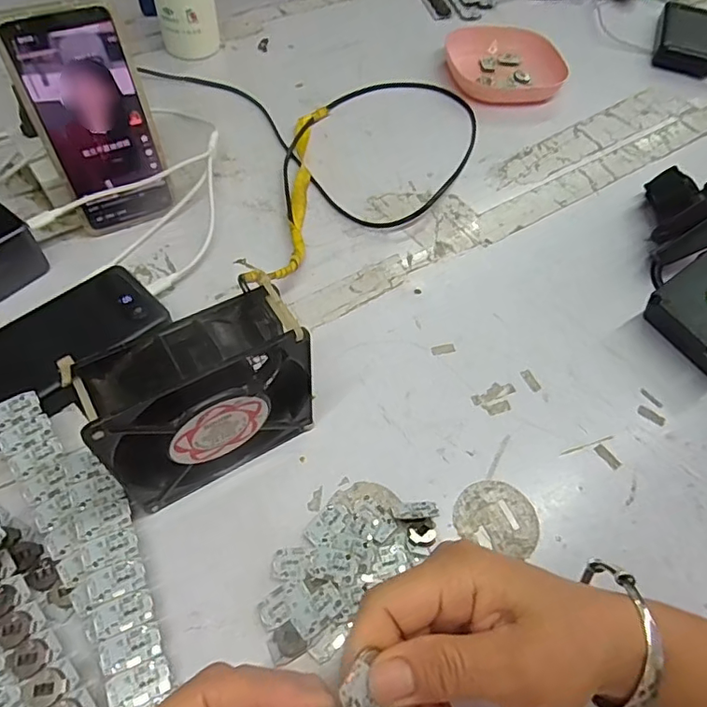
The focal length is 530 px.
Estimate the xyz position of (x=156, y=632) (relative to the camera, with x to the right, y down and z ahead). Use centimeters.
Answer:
(-10.7, 15.2, 29.2)

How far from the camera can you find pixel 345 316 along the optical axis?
1.433 feet

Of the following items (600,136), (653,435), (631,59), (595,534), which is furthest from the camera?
(631,59)

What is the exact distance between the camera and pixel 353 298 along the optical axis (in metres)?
0.45

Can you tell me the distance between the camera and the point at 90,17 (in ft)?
1.24

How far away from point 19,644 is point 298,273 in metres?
0.31

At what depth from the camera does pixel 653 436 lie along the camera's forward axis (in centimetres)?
38.7

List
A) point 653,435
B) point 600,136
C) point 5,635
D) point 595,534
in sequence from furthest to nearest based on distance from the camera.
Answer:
point 600,136 → point 653,435 → point 595,534 → point 5,635

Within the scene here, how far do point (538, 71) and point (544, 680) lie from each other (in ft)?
2.19

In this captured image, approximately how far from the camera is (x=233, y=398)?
0.29 metres

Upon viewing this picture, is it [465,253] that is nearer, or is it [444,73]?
[465,253]

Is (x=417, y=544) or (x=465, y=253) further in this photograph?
(x=465, y=253)

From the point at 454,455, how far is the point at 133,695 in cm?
23.2

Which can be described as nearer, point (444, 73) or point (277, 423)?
point (277, 423)

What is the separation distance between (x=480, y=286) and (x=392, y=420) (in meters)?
0.15

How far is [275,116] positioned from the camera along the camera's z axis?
0.58 metres

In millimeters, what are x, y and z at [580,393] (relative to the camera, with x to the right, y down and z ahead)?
(174, 31, 406)

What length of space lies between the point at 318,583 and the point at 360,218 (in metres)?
0.32

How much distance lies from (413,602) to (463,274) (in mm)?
313

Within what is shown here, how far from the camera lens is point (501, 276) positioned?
1.534 ft

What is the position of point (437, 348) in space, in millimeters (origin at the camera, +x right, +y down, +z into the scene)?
(67, -4, 422)

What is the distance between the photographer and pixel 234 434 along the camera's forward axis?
0.32 m

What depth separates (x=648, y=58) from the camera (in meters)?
0.71
